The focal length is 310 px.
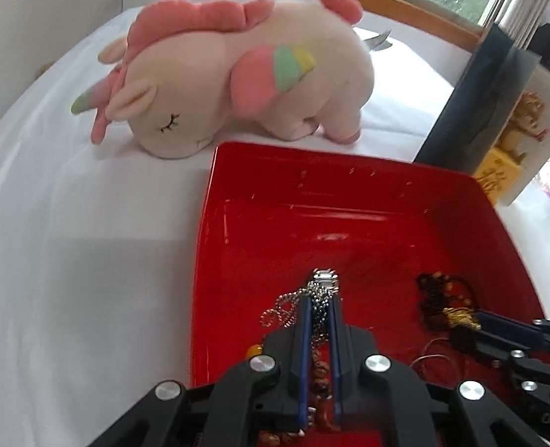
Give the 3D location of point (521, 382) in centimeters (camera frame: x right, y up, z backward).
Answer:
(11.2, -7.5, -9.2)

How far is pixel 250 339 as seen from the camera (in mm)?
199

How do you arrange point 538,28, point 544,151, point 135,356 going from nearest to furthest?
point 135,356 → point 544,151 → point 538,28

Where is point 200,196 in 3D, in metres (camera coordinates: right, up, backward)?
(-0.069, 0.025, -0.273)

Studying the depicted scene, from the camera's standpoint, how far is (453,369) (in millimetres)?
194

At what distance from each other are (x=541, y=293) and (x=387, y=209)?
233 mm

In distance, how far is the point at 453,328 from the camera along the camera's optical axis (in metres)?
0.15

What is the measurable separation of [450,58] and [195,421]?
2248 millimetres

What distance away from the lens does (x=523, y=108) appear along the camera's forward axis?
240 mm

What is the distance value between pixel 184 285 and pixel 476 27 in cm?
234.7

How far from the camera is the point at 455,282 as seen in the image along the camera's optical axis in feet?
0.83

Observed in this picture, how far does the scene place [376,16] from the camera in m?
1.38

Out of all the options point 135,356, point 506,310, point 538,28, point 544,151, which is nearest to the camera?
point 135,356

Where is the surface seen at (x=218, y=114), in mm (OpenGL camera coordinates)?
(-52, 96, -256)

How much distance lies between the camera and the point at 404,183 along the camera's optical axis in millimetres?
265

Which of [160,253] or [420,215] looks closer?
[160,253]

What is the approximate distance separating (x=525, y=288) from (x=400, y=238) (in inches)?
5.16

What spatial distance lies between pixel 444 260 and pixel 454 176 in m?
0.09

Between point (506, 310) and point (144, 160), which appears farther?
point (144, 160)

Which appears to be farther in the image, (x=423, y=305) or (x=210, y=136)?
(x=210, y=136)

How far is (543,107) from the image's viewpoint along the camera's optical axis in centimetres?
24.1

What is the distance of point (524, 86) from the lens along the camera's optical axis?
0.18 metres

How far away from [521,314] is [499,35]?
0.25 m
